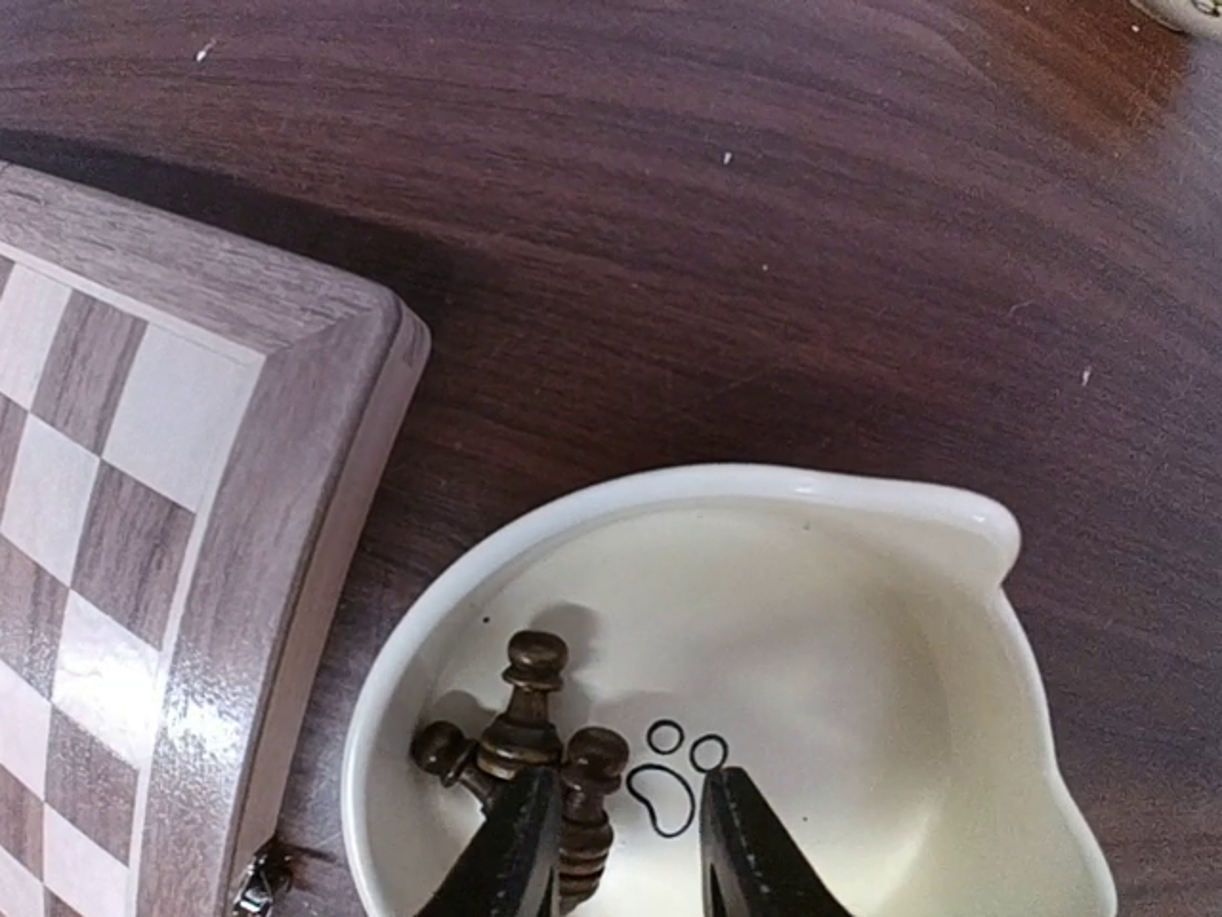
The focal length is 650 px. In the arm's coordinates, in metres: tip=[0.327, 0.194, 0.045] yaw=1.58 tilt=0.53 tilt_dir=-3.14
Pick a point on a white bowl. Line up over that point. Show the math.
White bowl: pixel (816, 619)
Spot straight below the gripper: (630, 758)
Gap right in the image: about 0.037 m
Gap up in the image: about 0.025 m
Image right, in the arm's axes = (cos(yaw), sin(yaw)) = (cos(1.58), sin(1.58)) = (-0.009, 1.000)
Image up, in the arm's axes = (-sin(yaw), cos(yaw)) = (-1.000, -0.009)
Move = gap right * image right + gap up * image up = 0.037 * (-0.009, 1.000) + 0.025 * (-1.000, -0.009) = (-0.025, 0.037) m
Target = tip + move = (0.327, 0.194) + (-0.025, 0.037) = (0.302, 0.231) m
Length of the move = sqrt((-0.025)^2 + 0.037^2) = 0.045 m
Lined up already (within 0.02 m)? 0.045 >= 0.02, so no
